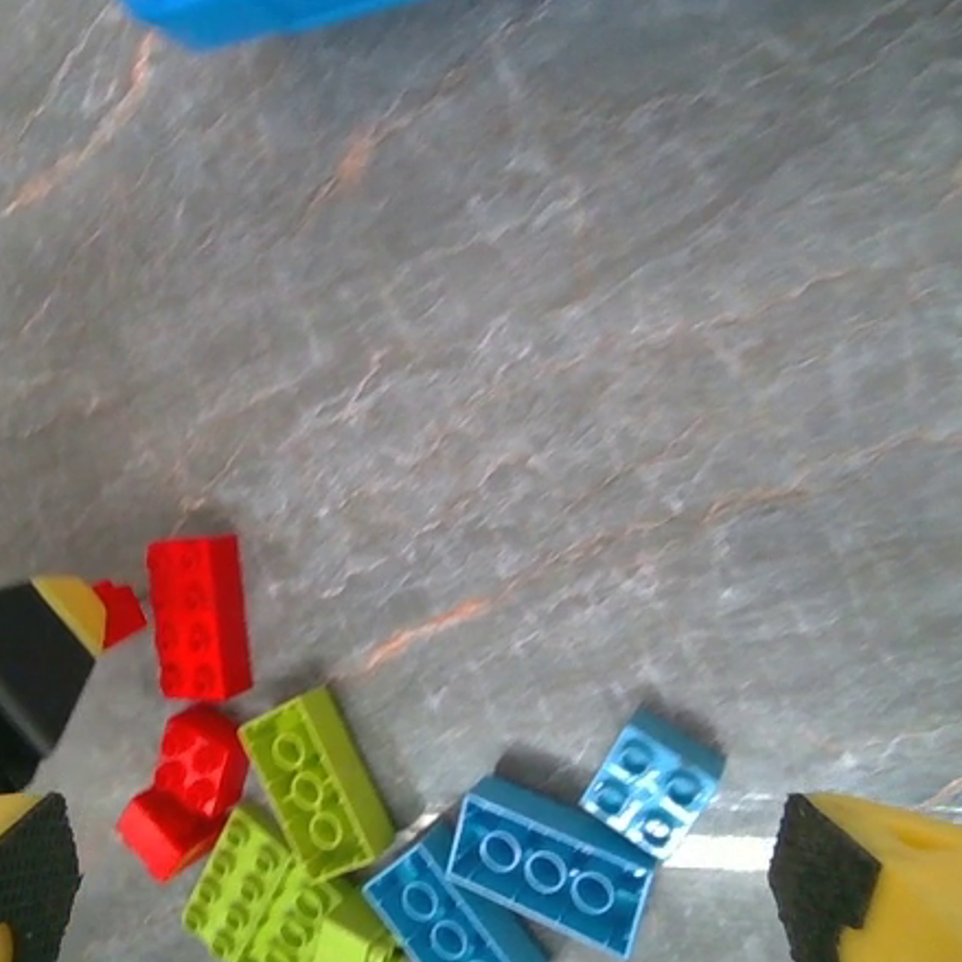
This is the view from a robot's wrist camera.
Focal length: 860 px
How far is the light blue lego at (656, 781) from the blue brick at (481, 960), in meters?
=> 0.09 m
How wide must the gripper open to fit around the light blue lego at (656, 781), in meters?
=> 0.03 m
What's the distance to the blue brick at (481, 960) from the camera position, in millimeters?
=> 289 mm
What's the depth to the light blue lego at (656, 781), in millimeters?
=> 261 mm
